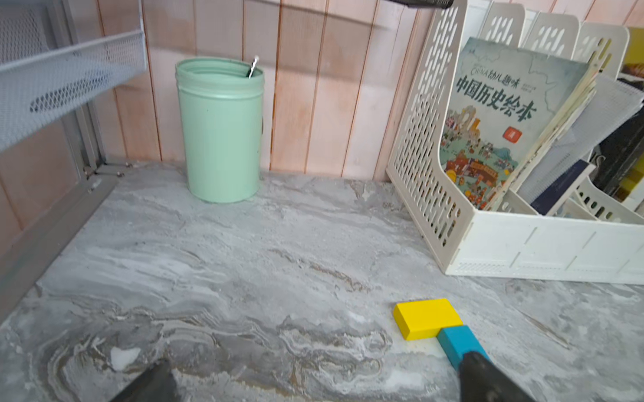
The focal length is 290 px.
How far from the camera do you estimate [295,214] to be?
40.8 centimetres

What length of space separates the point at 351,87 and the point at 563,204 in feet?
1.092

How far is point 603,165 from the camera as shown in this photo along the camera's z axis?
42.2 cm

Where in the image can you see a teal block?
[460,344]

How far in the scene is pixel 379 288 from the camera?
1.063 ft

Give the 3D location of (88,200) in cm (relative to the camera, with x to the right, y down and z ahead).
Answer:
(-29.9, -0.1, 36.6)

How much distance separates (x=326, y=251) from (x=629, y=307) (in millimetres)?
379

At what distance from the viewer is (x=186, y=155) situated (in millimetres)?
387

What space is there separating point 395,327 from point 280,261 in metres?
0.138

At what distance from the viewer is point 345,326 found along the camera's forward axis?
27.9 cm

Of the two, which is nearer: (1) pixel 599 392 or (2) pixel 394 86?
(1) pixel 599 392

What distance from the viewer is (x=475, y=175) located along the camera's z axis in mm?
386

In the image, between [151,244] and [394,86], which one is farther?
[394,86]

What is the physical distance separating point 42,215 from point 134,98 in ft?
0.634

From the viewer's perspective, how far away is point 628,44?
39.6 centimetres

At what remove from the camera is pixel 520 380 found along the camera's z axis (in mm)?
264

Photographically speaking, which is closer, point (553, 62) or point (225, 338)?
point (225, 338)

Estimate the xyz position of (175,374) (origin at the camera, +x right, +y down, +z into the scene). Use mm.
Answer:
(-113, 125, 223)
